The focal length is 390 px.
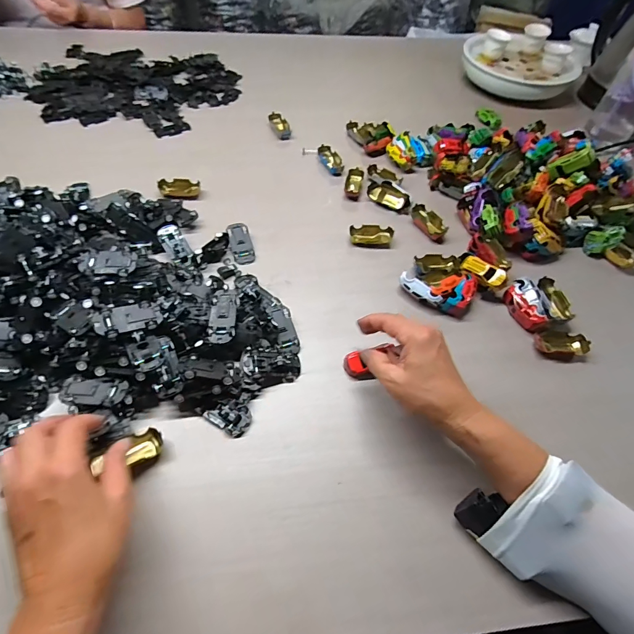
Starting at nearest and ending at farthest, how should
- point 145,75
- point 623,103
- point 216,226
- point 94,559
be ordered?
point 94,559, point 216,226, point 623,103, point 145,75

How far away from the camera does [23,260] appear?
0.406 metres

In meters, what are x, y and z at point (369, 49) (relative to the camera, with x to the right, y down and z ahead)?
(0.120, -0.618, 0.891)

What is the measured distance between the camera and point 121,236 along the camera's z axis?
52.8cm

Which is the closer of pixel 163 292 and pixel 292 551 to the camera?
pixel 292 551

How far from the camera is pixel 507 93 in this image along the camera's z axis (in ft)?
2.730

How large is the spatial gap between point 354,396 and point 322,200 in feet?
1.100

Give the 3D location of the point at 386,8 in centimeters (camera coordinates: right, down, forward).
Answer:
(33.5, -148.8, 186.2)

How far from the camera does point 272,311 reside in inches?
18.40

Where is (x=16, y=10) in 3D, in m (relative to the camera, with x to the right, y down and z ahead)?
(-0.779, -0.795, 0.999)

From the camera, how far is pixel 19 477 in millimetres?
276

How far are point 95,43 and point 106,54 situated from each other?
0.081m

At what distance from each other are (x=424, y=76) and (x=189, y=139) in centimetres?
57.0

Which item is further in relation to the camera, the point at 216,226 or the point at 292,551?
the point at 216,226

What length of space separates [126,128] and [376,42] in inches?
23.35

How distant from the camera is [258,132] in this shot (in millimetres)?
717

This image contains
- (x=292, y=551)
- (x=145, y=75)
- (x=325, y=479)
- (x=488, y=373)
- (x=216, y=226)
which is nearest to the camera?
(x=292, y=551)

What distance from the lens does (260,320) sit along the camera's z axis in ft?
1.481

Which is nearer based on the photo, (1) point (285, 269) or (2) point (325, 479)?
(2) point (325, 479)

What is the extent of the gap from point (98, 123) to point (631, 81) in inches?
36.48

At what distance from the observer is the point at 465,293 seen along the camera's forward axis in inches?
19.50

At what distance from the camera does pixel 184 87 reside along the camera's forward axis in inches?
30.53

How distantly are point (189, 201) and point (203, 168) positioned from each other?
3.79 inches
